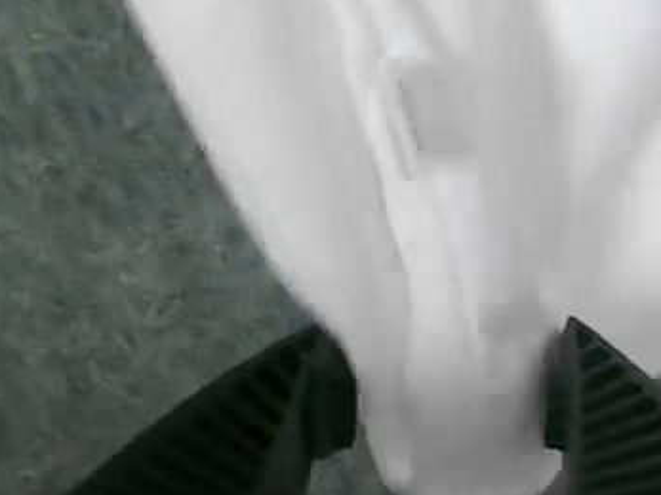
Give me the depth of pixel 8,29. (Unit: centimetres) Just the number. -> 16.8
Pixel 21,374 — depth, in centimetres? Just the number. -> 21.6
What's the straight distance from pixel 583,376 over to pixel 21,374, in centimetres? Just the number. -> 14.9
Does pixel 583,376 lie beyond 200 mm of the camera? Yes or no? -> No
